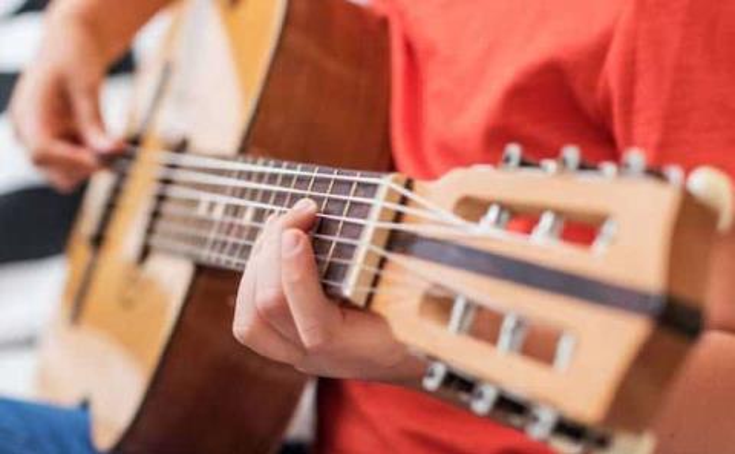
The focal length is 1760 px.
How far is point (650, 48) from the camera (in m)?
0.867
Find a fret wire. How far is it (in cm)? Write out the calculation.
Pixel: (340, 227)
Edge pixels: (323, 275), (357, 174)
Size in pixels = √((357 − 323)² + (275 − 174)²) = 107 px
True size ≈ 5.2 cm
Distance from the camera = focal length × true size / size in pixels = 1760 × 5.2 / 107 = 85.5 cm
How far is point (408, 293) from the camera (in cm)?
79.7
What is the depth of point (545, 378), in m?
0.706
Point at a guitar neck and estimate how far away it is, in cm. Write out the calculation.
Pixel: (261, 190)
Edge pixels: (156, 203), (389, 218)
Size in pixels = √((389 − 156)² + (218 − 203)²) = 233 px
True size ≈ 13.1 cm
Distance from the camera = focal length × true size / size in pixels = 1760 × 13.1 / 233 = 99.0 cm
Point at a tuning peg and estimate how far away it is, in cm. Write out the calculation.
Pixel: (446, 379)
Edge pixels: (426, 373), (473, 388)
Size in pixels = √((473 − 426)² + (388 − 373)²) = 49 px
True size ≈ 2.1 cm
Distance from the camera = focal length × true size / size in pixels = 1760 × 2.1 / 49 = 75.4 cm
